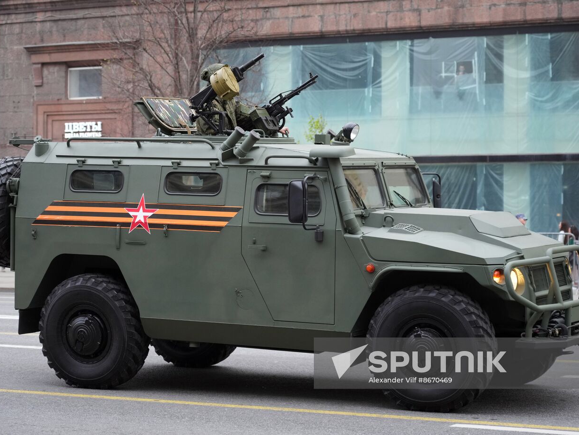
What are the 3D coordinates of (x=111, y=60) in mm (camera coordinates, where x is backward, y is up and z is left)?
(-27988, 4657, 5274)

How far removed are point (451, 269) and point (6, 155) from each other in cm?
2605

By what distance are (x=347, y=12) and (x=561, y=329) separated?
787 inches

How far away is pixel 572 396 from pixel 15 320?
9.60 metres

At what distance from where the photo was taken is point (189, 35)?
2369 cm

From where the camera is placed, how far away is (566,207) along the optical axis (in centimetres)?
2567

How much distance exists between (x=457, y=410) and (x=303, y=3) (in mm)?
20853

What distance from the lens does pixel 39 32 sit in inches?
1220

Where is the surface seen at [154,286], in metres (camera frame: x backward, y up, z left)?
(-9.33, -0.68, 1.33)

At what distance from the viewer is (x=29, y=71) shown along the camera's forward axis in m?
31.5

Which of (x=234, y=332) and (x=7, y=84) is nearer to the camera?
(x=234, y=332)

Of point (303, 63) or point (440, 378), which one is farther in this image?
point (303, 63)

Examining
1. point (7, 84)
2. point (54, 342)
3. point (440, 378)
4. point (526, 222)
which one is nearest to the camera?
point (440, 378)

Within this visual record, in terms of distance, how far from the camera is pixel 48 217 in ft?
32.0

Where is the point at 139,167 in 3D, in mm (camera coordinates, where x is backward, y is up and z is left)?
(-9478, 503, 1510)

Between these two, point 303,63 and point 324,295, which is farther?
point 303,63

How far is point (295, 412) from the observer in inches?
333

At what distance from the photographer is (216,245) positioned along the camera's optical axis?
904 cm

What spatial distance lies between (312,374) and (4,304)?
389 inches

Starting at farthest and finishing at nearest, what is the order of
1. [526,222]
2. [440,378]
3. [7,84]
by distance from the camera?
[7,84] > [526,222] > [440,378]

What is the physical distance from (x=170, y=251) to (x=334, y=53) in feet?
63.2

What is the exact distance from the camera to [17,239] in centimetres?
988

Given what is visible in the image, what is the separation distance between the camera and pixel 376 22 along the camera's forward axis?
2695 centimetres
